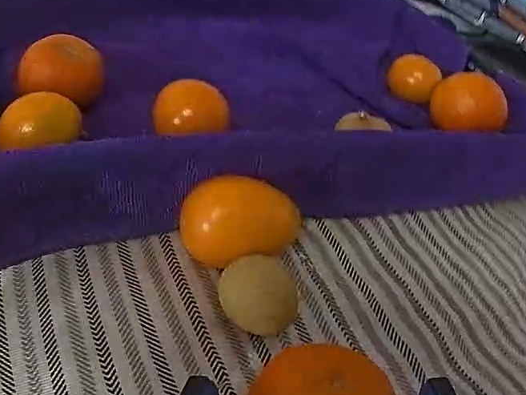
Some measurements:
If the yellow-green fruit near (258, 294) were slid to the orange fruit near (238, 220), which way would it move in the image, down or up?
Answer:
up
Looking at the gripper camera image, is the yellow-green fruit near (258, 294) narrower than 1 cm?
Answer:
no
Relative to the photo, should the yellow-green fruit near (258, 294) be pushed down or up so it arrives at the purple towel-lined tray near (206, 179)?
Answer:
up
